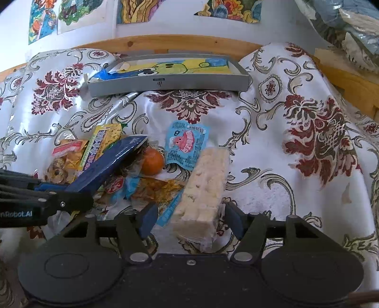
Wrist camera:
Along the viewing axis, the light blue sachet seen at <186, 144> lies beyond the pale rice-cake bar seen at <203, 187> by 4.4 inches.
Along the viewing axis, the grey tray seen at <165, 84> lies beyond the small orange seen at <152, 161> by 3.9 inches.
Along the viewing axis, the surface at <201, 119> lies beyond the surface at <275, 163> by 3.4 inches.
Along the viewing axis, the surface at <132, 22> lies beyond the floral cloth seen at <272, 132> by 8.3 inches.
